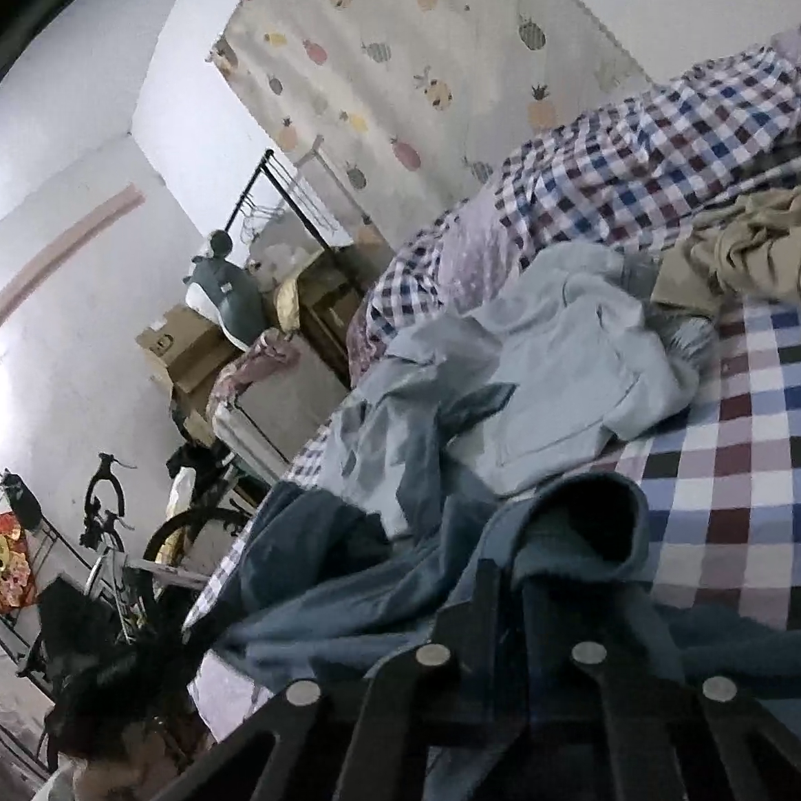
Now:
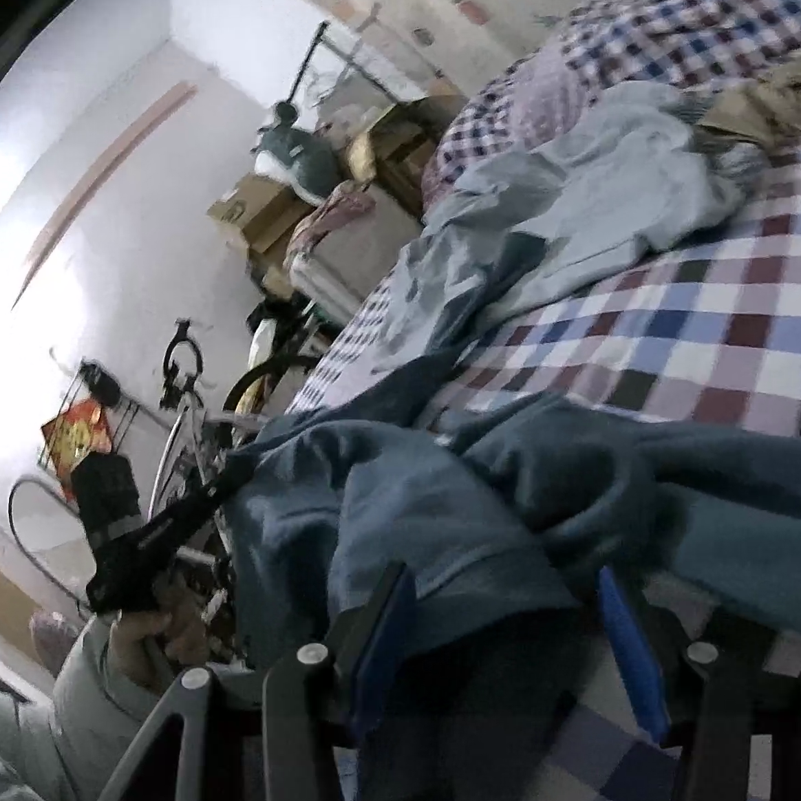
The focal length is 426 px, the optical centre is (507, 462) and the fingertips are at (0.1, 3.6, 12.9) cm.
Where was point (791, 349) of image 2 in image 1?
[772, 540]
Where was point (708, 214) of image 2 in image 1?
[673, 403]
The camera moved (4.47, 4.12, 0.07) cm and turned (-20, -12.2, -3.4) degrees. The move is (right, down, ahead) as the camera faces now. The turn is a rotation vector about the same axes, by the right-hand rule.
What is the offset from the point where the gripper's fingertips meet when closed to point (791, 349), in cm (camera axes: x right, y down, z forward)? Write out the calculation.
Same point in image 1: (772, 540)
Lens distortion: significant, but it mostly cancels in the depth
Corrected for the turn = (772, 540) rotated by (20, 12.2, 3.4) degrees = (914, 411)
Parallax in x = 914 - 791 = 123 px
Pixels from centre = 914 - 507 = 407 px
Depth = (focal length * move right - pixels from centre * move ahead) / parallax = (426 * 4.47 - 407 * 0.07) / 123 = (1904.22 - 28.49) / 123 = 1875.73 / 123 = 15.2 cm
Right of the camera ≈ 12.5 cm
Down from the camera ≈ -5.0 cm
Offset = (right, down, depth) - fingertips = (12.5, -5.0, 15.2) - (0.1, 3.6, 12.9) = (12.4, -8.6, 2.3) cm
Between the fingers? no
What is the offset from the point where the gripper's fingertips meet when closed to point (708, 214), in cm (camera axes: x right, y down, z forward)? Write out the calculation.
Same point in image 1: (673, 403)
Lens distortion: too large to triangulate
Estimated depth ≈ 22.3 cm
Right of the camera ≈ 13.3 cm
Down from the camera ≈ -16.5 cm
Offset = (right, down, depth) - fingertips = (13.3, -16.5, 22.3) - (0.1, 3.6, 12.9) = (13.2, -20.1, 9.4) cm
Between the fingers? no
